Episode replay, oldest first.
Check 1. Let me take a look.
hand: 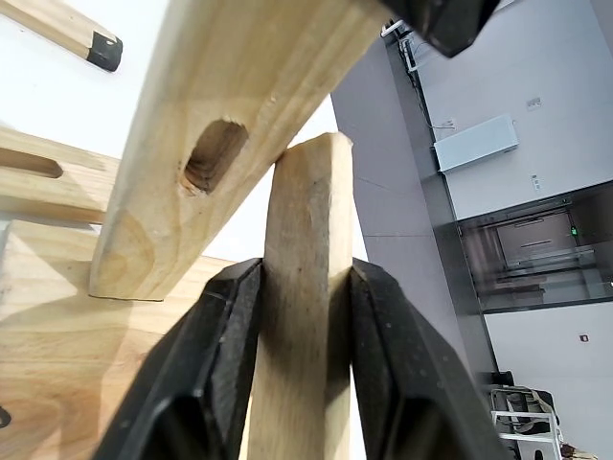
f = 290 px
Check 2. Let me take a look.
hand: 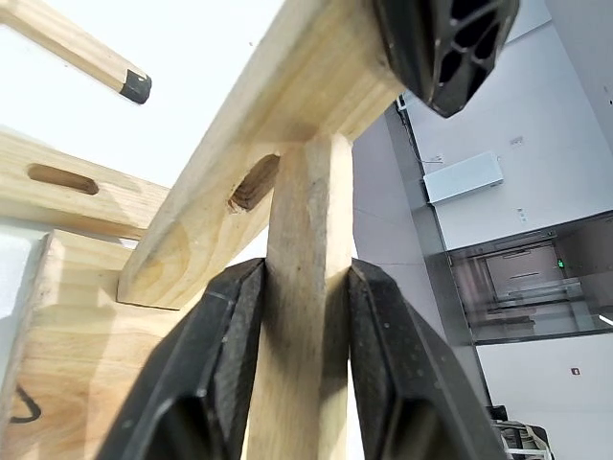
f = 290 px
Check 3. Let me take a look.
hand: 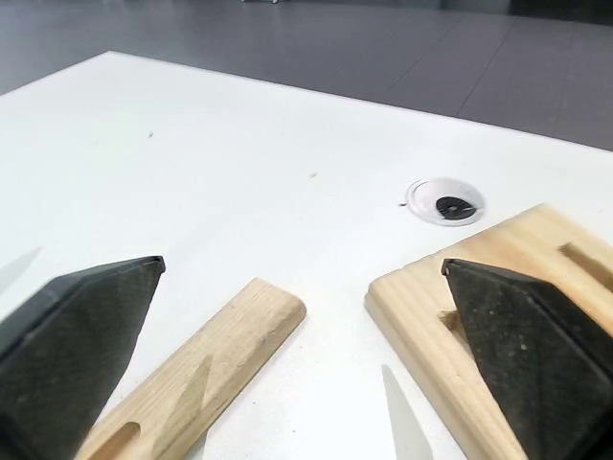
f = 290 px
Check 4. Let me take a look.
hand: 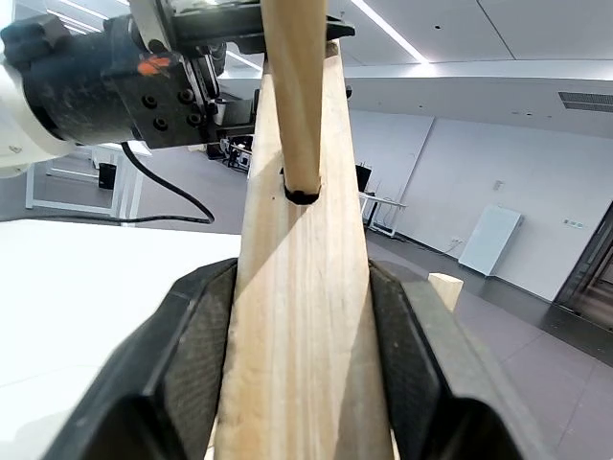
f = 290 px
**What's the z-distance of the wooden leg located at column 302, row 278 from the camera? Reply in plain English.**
Its depth is about 8.5 centimetres.

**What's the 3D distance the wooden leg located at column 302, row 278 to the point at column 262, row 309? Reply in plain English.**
I'd say 1.4 centimetres.

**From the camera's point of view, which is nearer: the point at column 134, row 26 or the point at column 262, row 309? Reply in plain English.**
The point at column 262, row 309 is closer.

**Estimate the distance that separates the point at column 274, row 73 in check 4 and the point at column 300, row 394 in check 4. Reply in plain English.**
7.8 centimetres or so.

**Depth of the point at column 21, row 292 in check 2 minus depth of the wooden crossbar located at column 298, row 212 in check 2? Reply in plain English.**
Something like 4.4 centimetres.

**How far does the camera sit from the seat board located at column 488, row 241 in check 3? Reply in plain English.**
I'd estimate 18.6 centimetres.

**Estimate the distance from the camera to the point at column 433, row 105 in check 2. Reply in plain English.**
7.4 centimetres.

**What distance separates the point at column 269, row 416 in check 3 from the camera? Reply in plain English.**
That's 14.7 centimetres.

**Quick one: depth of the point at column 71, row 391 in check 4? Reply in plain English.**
Roughly 27.6 centimetres from the viewpoint.

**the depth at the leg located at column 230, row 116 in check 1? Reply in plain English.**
6.9 centimetres or so.

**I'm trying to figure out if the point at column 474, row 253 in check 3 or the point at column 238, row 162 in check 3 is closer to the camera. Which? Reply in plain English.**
The point at column 474, row 253 in check 3 is closest.

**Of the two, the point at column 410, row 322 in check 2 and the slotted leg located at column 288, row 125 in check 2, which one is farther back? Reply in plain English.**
The slotted leg located at column 288, row 125 in check 2.

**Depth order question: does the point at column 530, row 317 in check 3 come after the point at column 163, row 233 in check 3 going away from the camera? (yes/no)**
no

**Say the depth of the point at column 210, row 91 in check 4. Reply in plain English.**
It's roughly 16.4 centimetres from the lens.

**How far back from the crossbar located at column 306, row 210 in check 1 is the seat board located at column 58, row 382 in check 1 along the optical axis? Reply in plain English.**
Close to 3.6 centimetres.

